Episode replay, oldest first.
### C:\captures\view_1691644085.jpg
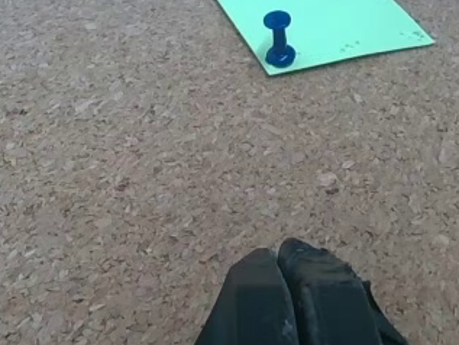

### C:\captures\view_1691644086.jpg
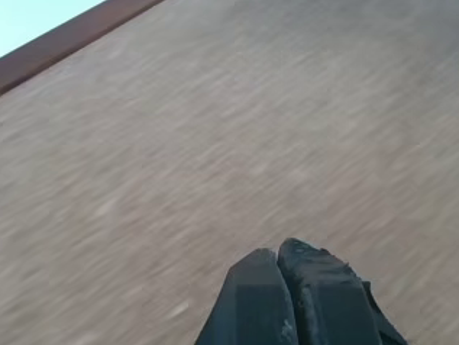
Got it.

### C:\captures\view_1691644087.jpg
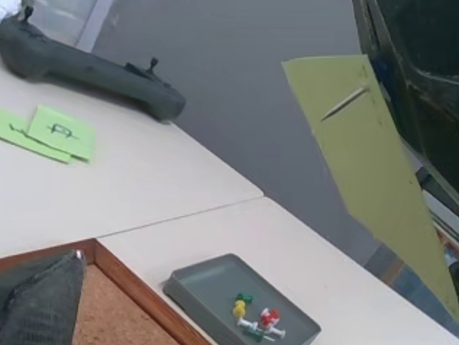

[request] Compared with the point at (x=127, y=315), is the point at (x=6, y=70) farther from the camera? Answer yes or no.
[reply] yes
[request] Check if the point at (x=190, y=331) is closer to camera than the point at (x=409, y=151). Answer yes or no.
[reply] no
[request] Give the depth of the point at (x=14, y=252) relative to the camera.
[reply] ~31.7 cm
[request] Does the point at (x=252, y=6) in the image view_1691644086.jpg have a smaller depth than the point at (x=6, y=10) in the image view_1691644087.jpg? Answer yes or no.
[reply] yes
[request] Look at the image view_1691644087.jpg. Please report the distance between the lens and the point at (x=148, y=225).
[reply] ~45.0 cm
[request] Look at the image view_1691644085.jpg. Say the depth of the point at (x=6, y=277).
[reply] ~10.6 cm
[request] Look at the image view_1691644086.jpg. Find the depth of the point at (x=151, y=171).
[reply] ~17.4 cm
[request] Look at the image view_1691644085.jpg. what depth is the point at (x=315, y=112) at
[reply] ~14.0 cm
